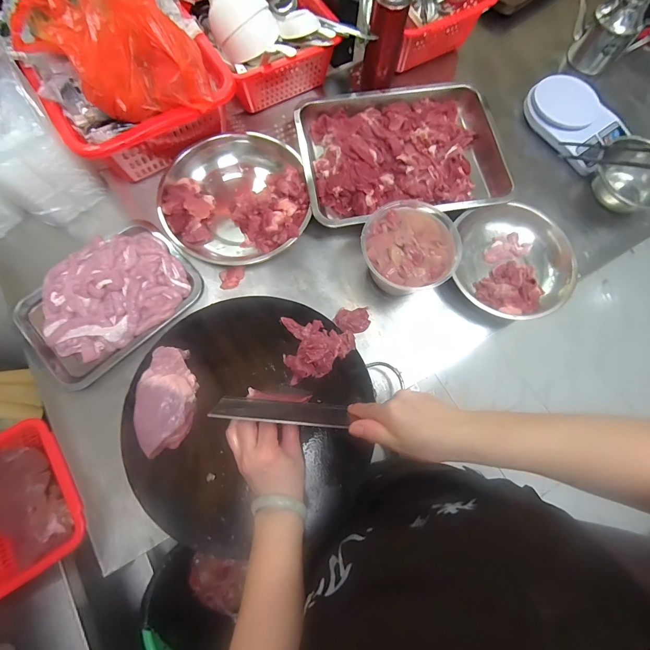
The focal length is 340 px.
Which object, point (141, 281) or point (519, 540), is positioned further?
point (141, 281)

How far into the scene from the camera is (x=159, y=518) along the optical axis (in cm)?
42.2

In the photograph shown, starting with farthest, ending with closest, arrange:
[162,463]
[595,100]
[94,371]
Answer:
[595,100]
[94,371]
[162,463]

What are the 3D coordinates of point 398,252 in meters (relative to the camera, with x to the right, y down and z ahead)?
(0.108, -0.106, 0.501)

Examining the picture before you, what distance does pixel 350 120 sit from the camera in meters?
0.599

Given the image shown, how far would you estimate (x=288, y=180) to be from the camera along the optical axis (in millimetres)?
572

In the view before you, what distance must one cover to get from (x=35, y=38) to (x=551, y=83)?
85.4 centimetres

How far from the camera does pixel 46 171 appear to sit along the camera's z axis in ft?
1.668

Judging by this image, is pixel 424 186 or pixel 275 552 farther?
pixel 424 186

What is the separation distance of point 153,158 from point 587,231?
0.765m

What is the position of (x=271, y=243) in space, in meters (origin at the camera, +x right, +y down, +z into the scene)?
(-0.090, -0.135, 0.568)

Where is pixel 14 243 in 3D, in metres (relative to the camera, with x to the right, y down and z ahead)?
(-0.529, -0.139, 0.581)

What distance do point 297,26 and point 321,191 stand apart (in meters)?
0.287

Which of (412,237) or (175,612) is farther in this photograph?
(175,612)

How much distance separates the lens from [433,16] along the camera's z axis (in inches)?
25.14

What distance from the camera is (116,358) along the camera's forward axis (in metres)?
0.503

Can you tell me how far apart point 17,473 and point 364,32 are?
88.6 cm

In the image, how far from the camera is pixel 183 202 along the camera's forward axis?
21.70 inches

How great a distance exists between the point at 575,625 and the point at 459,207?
528 mm

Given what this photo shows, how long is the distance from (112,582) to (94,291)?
0.774m

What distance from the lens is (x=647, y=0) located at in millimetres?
608

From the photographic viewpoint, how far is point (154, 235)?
547 mm

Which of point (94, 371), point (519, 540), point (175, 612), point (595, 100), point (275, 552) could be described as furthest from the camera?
point (175, 612)
